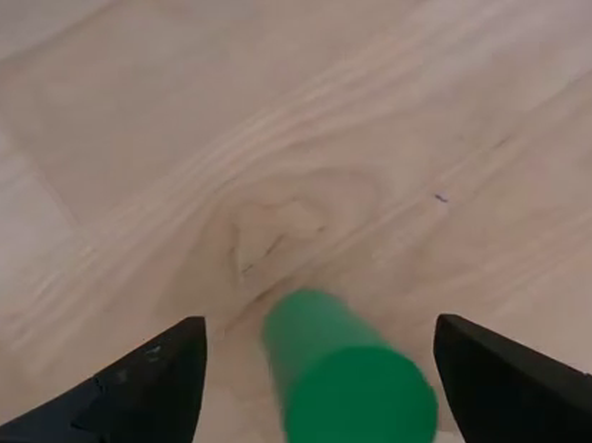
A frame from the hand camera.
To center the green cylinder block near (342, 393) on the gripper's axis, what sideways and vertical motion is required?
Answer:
right: 0.3 cm, down: 0.0 cm
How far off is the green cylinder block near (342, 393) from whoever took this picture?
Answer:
~9.1 cm
